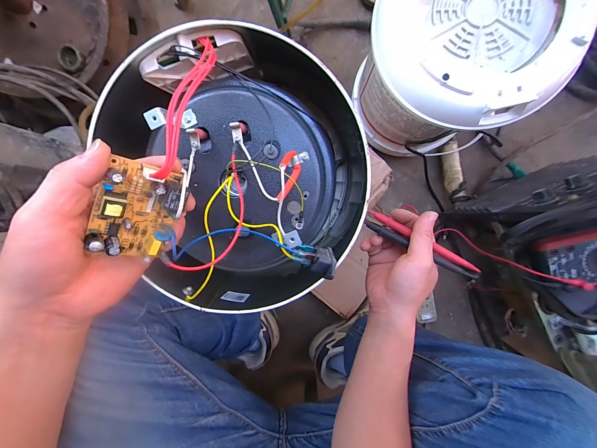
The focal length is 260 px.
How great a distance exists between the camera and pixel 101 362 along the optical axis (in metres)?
0.235

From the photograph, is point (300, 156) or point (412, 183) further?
point (412, 183)

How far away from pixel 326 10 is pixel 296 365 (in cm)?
87.9

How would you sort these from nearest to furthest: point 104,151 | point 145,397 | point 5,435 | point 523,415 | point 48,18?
point 104,151, point 5,435, point 523,415, point 145,397, point 48,18

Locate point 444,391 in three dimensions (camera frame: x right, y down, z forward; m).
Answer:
(0.162, 0.186, 0.284)

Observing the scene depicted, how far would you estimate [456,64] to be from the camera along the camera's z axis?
337 millimetres

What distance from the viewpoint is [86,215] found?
0.587ft

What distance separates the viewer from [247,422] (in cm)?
36.0

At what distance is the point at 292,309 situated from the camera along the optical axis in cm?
66.0

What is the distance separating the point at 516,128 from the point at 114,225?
2.675 ft

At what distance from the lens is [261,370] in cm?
67.7

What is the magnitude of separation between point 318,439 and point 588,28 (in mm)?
625

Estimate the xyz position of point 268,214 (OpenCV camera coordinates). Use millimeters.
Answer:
(-33, -11, 277)

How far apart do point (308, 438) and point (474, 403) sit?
239 millimetres

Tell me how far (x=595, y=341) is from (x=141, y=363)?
628 mm

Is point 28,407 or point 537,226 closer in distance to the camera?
point 28,407

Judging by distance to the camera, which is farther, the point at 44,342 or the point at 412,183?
the point at 412,183

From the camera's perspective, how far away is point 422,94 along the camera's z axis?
335 mm

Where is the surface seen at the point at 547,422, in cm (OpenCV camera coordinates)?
(21.7, 17.2, 22.3)

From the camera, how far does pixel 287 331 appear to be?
2.196 ft

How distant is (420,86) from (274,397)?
0.740m

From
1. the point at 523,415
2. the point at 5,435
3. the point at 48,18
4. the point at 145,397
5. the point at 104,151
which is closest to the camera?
the point at 104,151

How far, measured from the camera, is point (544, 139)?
614 millimetres
